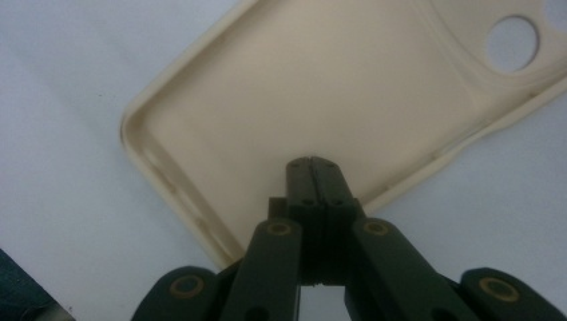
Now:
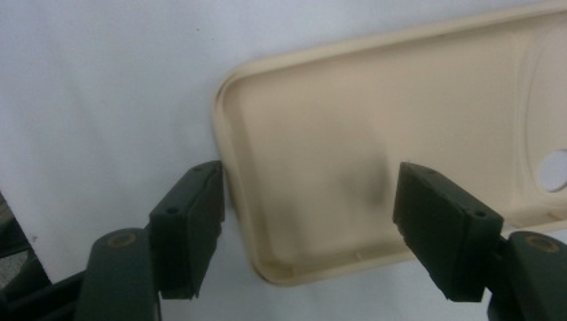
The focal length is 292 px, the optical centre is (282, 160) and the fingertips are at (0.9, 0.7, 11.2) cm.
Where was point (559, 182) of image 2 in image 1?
[528, 52]
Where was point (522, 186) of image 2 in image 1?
[478, 80]
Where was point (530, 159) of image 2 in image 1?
[468, 49]
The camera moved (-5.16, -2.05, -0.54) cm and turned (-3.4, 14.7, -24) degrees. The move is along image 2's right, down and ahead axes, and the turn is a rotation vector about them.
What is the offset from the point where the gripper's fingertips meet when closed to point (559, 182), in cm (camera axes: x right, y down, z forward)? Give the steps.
Match in image 1: (528, 52)
Lens distortion: small
Corrected for the turn = (528, 52) rotated by (3.4, -14.7, 24) degrees = (445, 132)
Shift in x = 445 − 559 = -114 px
Pixels from centre = 445 − 282 = 163 px
Depth = (focal length × move right − pixels from centre × move ahead) ÷ shift = (292 × (-5.16) − 163 × (-0.54)) ÷ (-114) = (-1506.72 − (-88.02)) ÷ (-114) = -1418.7 ÷ (-114) = 12.4 cm
Right of the camera ≈ 11.9 cm
Down from the camera ≈ 1.0 cm
Offset = (right, down, depth) − fingertips = (11.9, 1.0, 12.4) − (0.9, 0.7, 11.2) = (11.0, 0.3, 1.2) cm
Between the fingers? no
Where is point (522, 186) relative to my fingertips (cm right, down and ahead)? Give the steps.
Match in image 1: (478, 80)
Lens distortion: small
Corrected for the turn = (478, 80) rotated by (3.4, -14.7, 24) degrees = (403, 136)
Shift in x = 403 − 522 = -119 px
Pixels from centre = 403 − 282 = 121 px
Depth = (focal length × move right − pixels from centre × move ahead) ÷ shift = (292 × (-5.16) − 121 × (-0.54)) ÷ (-119) = (-1506.72 − (-65.34)) ÷ (-119) = -1441.38 ÷ (-119) = 12.1 cm
Right of the camera = (x − centre x) × depth ÷ focal length = (522 − 282) × 12.1 ÷ 292 = 9.9 cm
Down from the camera = (y − centre y) × depth ÷ focal length = (186 − 160) × 12.1 ÷ 292 = 1.1 cm
Offset = (right, down, depth) − fingertips = (9.9, 1.1, 12.1) − (0.9, 0.7, 11.2) = (9.0, 0.4, 0.9) cm
Between the fingers? no
